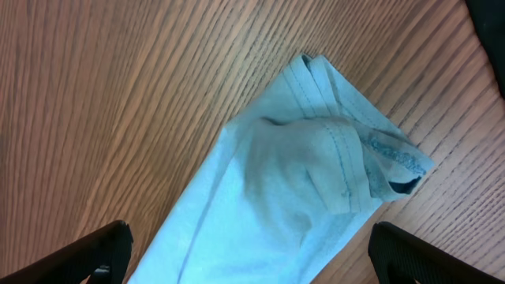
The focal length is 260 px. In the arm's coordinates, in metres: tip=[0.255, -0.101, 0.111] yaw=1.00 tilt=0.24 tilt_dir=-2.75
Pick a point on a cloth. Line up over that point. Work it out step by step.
Cloth: at (311, 158)
Where the gripper would land: (275, 158)
Error right in the picture ≈ 0.023 m
Error up in the picture ≈ 0.004 m
Picture right, in the arm's axes = (cos(yaw), sin(yaw)) = (cos(1.00), sin(1.00)) = (0.540, 0.841)
Picture up, in the arm's axes = (-sin(yaw), cos(yaw)) = (-0.841, 0.540)
Move = error right × picture right + error up × picture up = 0.023 × (0.540, 0.841) + 0.004 × (-0.841, 0.540) = (0.009, 0.022) m
Target = tip + move = (0.255, -0.101) + (0.009, 0.022) = (0.264, -0.079) m
Length of the move = √(0.009² + 0.022²) = 0.024 m
Lined up to begin with (within 0.02 m)? 0.024 ≥ 0.02, so no
